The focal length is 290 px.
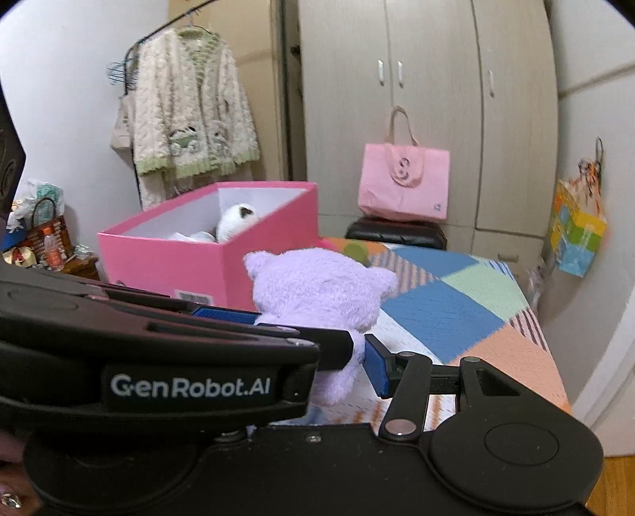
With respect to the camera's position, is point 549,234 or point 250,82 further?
point 250,82

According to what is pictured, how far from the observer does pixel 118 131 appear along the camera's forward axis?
1.17m

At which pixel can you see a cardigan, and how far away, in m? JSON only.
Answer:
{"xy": [191, 103], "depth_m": 0.921}

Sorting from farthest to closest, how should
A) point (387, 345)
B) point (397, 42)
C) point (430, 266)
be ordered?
point (397, 42) → point (430, 266) → point (387, 345)

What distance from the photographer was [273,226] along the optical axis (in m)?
0.33

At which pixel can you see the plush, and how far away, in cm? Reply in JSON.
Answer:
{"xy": [321, 290], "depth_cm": 14.7}

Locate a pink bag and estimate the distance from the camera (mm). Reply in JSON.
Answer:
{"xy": [402, 181], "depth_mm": 973}

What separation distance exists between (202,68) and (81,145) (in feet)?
2.45

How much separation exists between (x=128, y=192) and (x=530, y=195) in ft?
6.52

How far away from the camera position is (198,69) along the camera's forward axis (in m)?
0.91

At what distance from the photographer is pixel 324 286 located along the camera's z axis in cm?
14.8

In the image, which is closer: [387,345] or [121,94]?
[387,345]

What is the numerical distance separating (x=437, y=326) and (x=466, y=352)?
51 millimetres

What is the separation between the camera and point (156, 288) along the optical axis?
28.9 cm

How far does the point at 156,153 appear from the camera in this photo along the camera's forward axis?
861mm

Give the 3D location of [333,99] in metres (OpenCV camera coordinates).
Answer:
(0.082, -0.692, 1.015)

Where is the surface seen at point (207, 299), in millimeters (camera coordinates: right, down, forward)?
(-100, 23, 269)

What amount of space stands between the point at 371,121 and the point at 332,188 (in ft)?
1.07

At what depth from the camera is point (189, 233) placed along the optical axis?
48.0 cm

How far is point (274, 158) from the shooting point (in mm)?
1317
